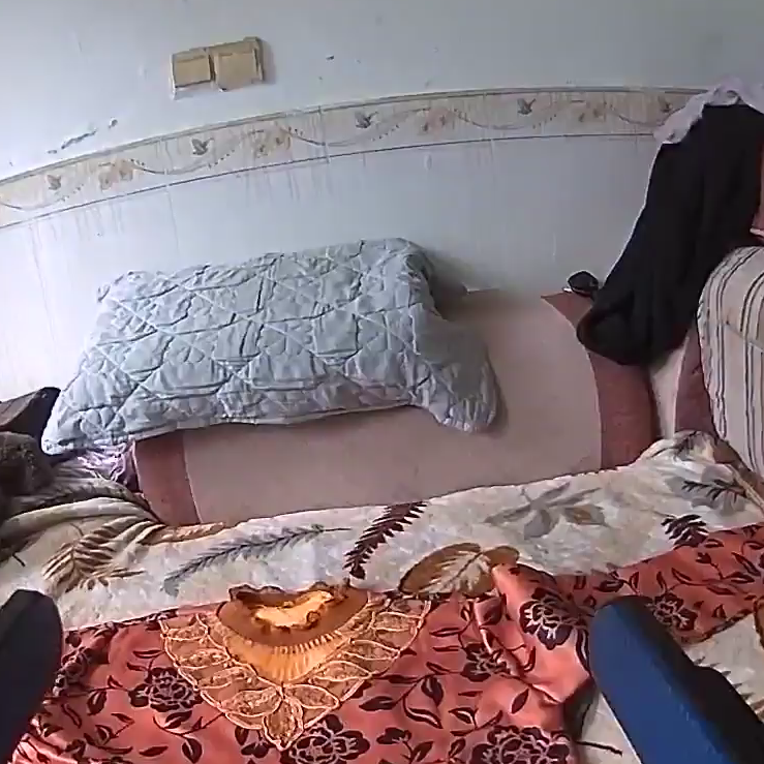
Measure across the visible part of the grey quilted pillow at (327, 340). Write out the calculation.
Physical size ≈ 58.3 cm
Edges: (83, 353), (471, 333)
Size in pixels = √((471 − 83)² + (353 − 333)²) = 389 px
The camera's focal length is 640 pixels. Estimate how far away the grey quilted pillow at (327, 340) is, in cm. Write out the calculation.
Distance = focal length × physical size ÷ size in pixels = 640 × 58.3 ÷ 389 = 95.9 cm
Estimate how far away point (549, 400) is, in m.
0.901
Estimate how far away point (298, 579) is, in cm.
73.7
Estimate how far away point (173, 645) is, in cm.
62.8
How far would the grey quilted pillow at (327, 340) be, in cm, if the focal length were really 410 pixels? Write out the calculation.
Distance = focal length × physical size ÷ size in pixels = 410 × 58.3 ÷ 389 = 61.4 cm
